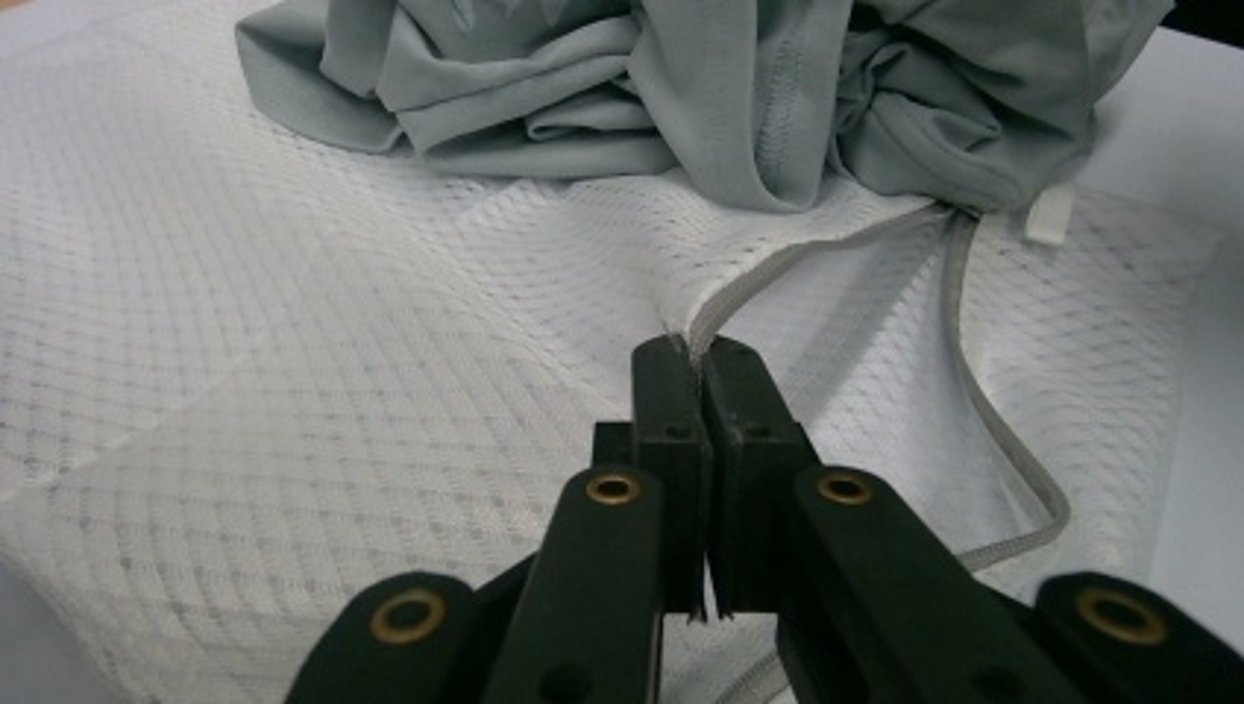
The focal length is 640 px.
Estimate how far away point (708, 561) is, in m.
0.083
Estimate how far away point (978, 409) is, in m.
0.164
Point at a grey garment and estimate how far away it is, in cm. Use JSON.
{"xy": [925, 95], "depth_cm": 18.2}
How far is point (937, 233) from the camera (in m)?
0.198
